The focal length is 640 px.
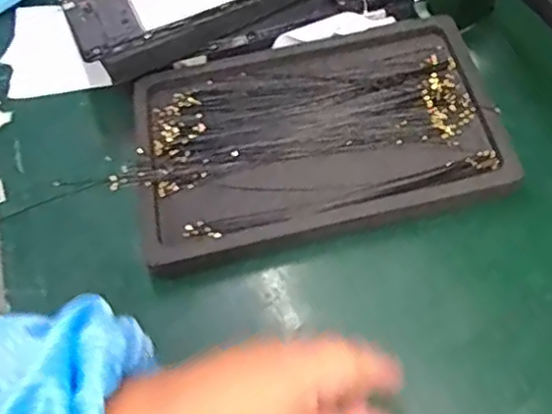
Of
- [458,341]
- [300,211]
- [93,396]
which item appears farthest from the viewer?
[300,211]

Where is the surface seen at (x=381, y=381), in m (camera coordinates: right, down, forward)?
(0.053, 0.082, 0.324)

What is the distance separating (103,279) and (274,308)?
103 millimetres

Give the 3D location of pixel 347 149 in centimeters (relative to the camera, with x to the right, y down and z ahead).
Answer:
(5.1, -4.1, 44.7)

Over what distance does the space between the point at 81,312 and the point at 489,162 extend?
0.887 feet

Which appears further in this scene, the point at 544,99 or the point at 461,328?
the point at 544,99

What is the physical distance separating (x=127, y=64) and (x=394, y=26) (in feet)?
0.667

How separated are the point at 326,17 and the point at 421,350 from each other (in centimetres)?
26.0

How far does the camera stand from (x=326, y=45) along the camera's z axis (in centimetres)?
48.8

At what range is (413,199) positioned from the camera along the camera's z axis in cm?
41.5

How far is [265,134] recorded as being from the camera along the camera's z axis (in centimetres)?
45.9

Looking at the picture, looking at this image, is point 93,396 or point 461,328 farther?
point 461,328

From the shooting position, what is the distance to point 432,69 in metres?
0.469

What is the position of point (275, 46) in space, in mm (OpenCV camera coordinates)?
(0, -125, 490)

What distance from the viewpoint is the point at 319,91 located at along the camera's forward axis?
0.473 meters

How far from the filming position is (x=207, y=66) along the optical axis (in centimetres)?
49.3

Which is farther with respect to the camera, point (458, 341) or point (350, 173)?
point (350, 173)

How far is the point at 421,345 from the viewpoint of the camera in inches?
15.22

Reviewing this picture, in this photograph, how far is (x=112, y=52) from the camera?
0.465 m

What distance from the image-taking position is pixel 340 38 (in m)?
0.487

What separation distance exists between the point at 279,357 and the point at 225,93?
235 millimetres

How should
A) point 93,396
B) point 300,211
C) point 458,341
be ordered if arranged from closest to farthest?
1. point 93,396
2. point 458,341
3. point 300,211

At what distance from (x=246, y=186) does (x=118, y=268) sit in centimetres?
9.3
